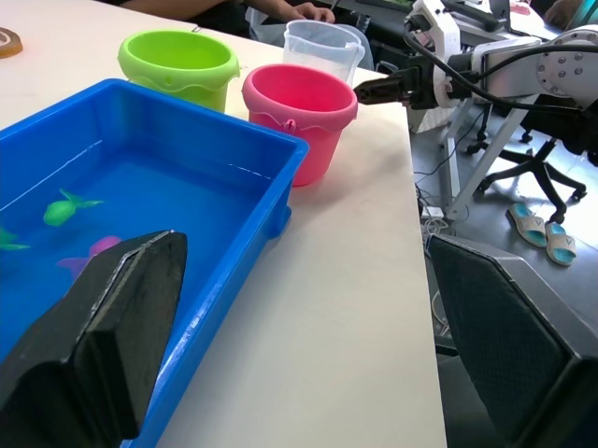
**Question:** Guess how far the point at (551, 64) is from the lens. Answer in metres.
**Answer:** 0.336

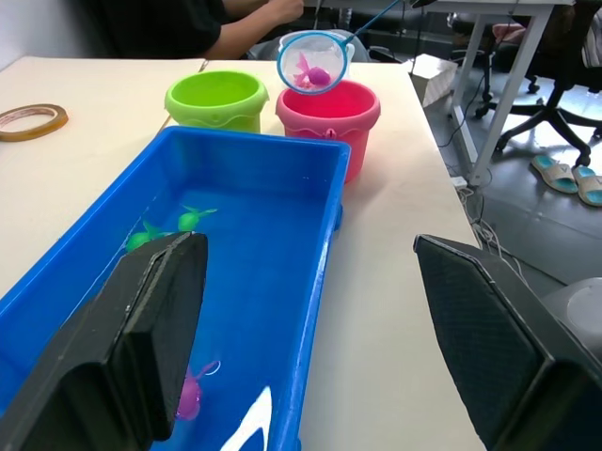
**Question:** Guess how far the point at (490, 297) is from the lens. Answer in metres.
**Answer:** 0.066

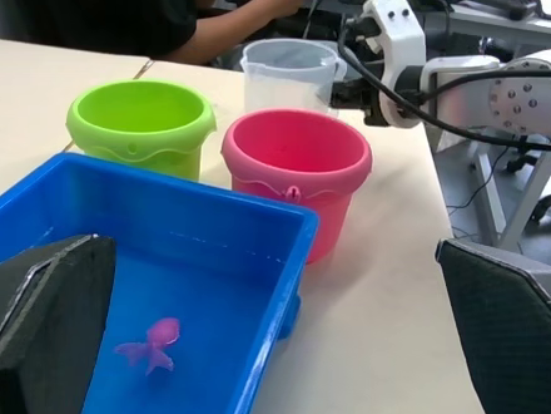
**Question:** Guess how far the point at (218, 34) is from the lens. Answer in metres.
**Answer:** 1.014

